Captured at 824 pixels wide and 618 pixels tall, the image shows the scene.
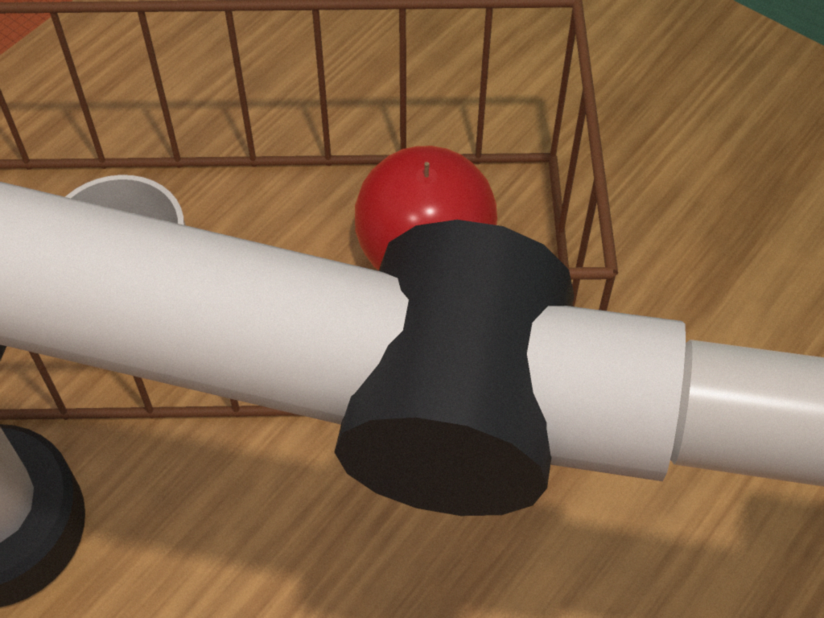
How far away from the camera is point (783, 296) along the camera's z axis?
710 millimetres

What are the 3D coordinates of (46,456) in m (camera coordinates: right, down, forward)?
(-0.185, 0.075, 0.614)

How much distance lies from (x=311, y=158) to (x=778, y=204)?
0.290m

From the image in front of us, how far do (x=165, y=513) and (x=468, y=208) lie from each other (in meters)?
0.229

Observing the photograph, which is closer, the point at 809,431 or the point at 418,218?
the point at 809,431

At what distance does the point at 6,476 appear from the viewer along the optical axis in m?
0.563

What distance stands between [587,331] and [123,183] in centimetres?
34.9

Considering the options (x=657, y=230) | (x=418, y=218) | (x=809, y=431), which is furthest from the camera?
(x=657, y=230)

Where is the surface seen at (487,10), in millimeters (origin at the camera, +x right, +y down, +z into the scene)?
(40, -161, 653)

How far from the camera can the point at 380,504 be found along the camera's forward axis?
63.8 cm

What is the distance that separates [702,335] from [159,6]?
35.2 cm

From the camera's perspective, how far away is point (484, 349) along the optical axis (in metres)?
0.369

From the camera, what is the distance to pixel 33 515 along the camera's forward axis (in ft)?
1.959

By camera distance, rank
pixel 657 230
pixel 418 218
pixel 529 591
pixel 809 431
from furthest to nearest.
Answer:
pixel 657 230, pixel 418 218, pixel 529 591, pixel 809 431

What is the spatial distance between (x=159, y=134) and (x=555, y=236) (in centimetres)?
26.0

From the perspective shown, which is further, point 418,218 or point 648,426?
point 418,218

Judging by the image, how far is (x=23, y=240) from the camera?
1.234 feet

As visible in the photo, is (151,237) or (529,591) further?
(529,591)

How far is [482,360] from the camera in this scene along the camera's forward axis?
366 millimetres

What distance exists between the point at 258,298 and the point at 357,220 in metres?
0.308

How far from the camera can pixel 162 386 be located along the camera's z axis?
676 millimetres

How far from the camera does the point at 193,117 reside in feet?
2.566

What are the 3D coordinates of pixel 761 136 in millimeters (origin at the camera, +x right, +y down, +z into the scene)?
(223, -110, 775)
